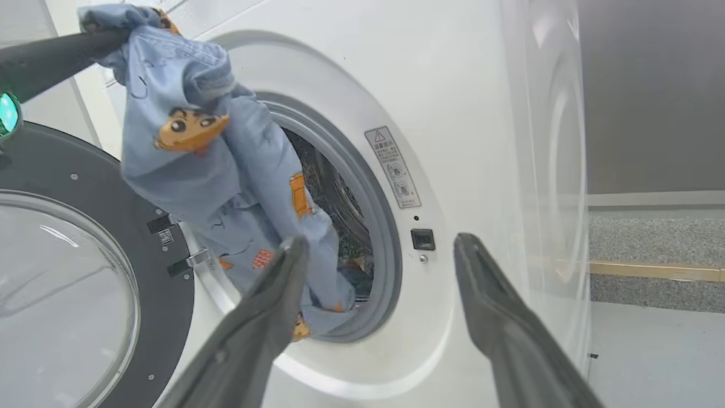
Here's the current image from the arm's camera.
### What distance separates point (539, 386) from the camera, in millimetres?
approx. 64 mm

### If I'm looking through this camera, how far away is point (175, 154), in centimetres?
approx. 24.5 cm

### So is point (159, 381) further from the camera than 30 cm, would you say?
yep

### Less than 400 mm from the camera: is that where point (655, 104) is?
nope

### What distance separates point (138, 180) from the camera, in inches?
approx. 10.2 in

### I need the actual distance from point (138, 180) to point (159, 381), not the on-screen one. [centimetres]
approx. 43.8 cm

